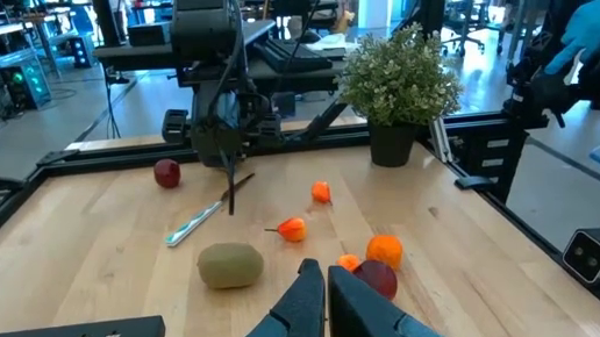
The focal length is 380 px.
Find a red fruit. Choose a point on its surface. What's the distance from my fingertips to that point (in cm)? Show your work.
Where the fingertips would meet: at (321, 279), depth ~ 11.0 cm
Red fruit: at (166, 174), depth ~ 61.5 cm
Forward = object depth - fingertip depth = 61.5 - 11.0 = 50.5 cm
Right of the fingertips ~ -20.6 cm
Down from the fingertips ~ -8.2 cm
Distance = sqrt(forward**2 + right**2 + down**2) = sqrt(50.5**2 + (-20.6)**2 + (-8.2)**2) = 55.2 cm
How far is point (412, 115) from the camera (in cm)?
56.1
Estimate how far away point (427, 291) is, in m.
0.396
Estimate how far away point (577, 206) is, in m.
2.003
